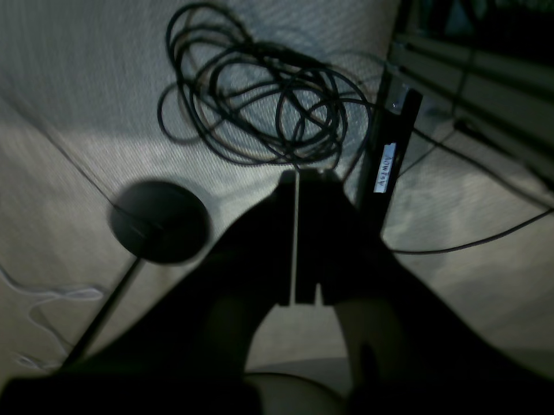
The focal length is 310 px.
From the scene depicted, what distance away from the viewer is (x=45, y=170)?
0.818 ft

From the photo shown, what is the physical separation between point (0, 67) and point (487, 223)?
0.351m

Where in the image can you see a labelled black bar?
(388, 156)

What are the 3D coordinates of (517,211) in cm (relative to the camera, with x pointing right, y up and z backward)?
(18.2, -0.3, -21.8)

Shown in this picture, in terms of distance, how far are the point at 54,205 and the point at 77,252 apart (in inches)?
1.82

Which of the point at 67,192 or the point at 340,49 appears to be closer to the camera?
the point at 340,49

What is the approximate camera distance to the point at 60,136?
9.23 inches

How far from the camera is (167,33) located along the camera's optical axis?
194 millimetres

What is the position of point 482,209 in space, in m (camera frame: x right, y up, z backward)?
(0.155, -0.002, -0.220)

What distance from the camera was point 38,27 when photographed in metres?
0.201

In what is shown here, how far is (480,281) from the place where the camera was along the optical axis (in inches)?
9.83

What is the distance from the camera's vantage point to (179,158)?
23.4 centimetres

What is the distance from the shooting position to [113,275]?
0.296 m

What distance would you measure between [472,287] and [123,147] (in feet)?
0.979

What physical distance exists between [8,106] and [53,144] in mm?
33

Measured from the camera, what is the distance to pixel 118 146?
234 mm
